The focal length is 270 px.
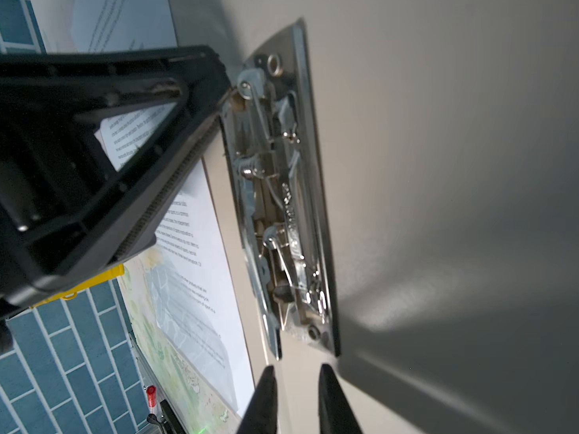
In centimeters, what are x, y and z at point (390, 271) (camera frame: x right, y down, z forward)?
(2.8, 1.4, 7.4)

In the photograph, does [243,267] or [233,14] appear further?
[243,267]

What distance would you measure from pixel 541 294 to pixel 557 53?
4.0 centimetres

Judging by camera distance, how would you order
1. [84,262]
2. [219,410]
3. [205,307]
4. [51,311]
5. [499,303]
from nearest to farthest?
[499,303] < [84,262] < [205,307] < [219,410] < [51,311]

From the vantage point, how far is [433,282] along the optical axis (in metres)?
0.066

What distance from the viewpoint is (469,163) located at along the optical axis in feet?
0.176

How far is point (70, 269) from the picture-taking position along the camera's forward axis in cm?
7.5

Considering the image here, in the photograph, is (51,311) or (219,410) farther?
(51,311)

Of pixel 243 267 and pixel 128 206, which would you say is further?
pixel 243 267

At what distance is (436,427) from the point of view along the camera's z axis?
76 mm

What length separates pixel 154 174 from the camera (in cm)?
8.4

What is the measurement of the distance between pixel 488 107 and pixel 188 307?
234 millimetres

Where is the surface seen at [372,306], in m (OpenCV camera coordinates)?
(0.026, 0.026, 0.082)

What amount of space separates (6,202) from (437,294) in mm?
115

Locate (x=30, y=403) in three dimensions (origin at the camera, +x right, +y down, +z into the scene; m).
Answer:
(-0.519, 0.349, 0.527)

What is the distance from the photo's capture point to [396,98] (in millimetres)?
60

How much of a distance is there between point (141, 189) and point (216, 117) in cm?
3.5

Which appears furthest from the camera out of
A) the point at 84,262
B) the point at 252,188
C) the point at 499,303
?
the point at 252,188

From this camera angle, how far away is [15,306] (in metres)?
0.082

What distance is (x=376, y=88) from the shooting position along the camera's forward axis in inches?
2.46

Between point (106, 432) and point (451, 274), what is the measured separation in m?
0.901

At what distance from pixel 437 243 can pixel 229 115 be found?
0.077 meters

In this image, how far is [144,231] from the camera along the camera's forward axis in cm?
10.5
